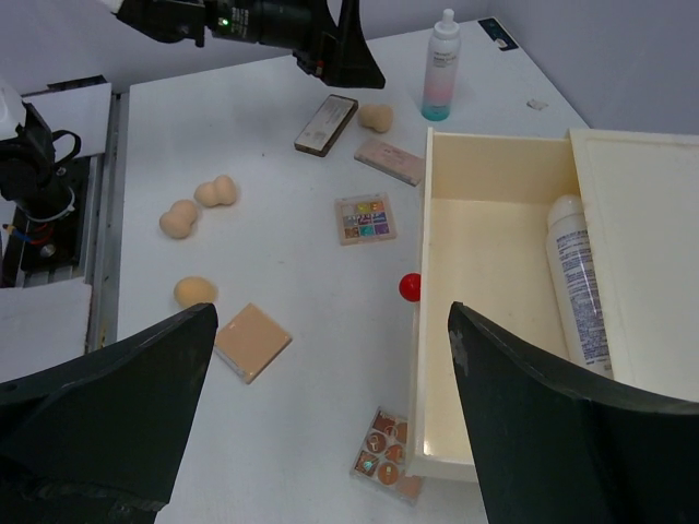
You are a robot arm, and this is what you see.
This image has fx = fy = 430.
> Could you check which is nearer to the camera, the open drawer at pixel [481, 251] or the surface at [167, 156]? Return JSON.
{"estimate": "open drawer at pixel [481, 251]"}
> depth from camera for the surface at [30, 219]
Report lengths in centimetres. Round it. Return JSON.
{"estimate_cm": 57}
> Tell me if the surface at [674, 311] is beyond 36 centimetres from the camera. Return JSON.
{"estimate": false}
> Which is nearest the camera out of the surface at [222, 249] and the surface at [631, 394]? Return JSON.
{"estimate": "surface at [631, 394]"}
